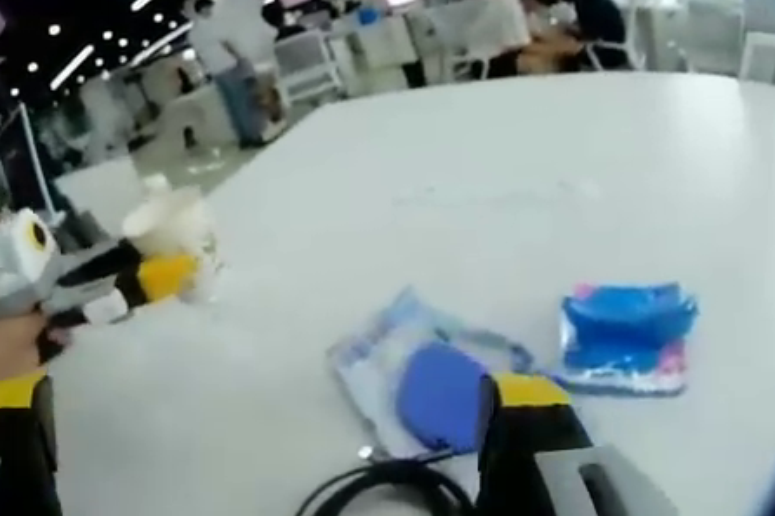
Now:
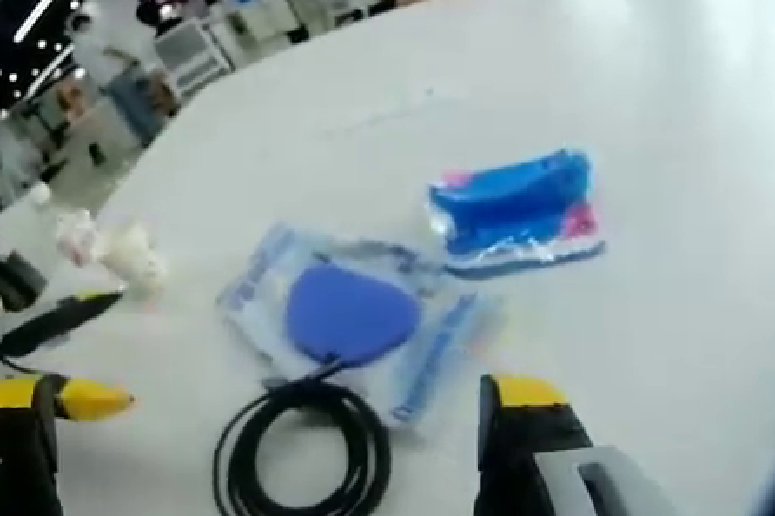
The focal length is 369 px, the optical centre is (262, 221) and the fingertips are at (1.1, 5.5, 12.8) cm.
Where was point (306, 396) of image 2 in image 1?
[405, 476]
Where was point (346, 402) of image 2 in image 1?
[443, 488]
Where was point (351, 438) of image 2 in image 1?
out of view
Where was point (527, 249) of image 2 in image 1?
[626, 376]
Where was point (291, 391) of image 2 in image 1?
[392, 468]
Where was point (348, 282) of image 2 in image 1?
[466, 369]
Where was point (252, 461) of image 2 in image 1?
out of view
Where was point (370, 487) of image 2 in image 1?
out of view
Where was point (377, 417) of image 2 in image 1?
[472, 511]
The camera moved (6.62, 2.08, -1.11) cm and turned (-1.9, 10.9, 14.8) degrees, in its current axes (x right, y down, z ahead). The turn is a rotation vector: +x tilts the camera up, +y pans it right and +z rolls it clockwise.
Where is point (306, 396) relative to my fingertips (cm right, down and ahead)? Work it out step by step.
Same point in image 1: (405, 476)
Lens distortion: too large to triangulate
Estimated depth ≈ 20.7 cm
Right of the camera ≈ 2.7 cm
Down from the camera ≈ 10.8 cm
From the fingertips = (right, down, depth) − fingertips = (2.7, 10.8, 20.7) − (1.1, 5.5, 12.8) = (1.6, 5.3, 7.9) cm
Between the fingers? no
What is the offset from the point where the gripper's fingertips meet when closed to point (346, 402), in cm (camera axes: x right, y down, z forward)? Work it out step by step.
Same point in image 1: (443, 488)
Lens distortion: too large to triangulate
Estimated depth ≈ 19.4 cm
Right of the camera ≈ 4.9 cm
Down from the camera ≈ 10.6 cm
From the fingertips = (right, down, depth) − fingertips = (4.9, 10.6, 19.4) − (1.1, 5.5, 12.8) = (3.8, 5.1, 6.6) cm
Between the fingers? no
